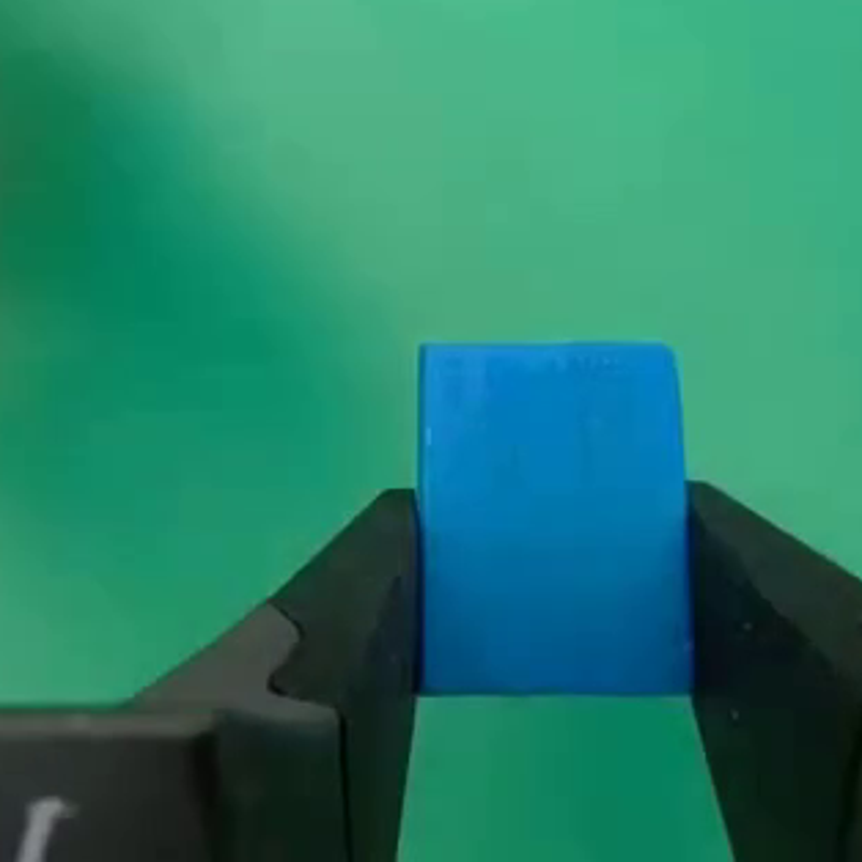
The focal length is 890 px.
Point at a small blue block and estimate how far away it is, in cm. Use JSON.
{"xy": [547, 418], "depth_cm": 9.5}
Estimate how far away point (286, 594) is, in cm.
7.6
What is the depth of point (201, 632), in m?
0.190
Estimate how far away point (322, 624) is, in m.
0.069
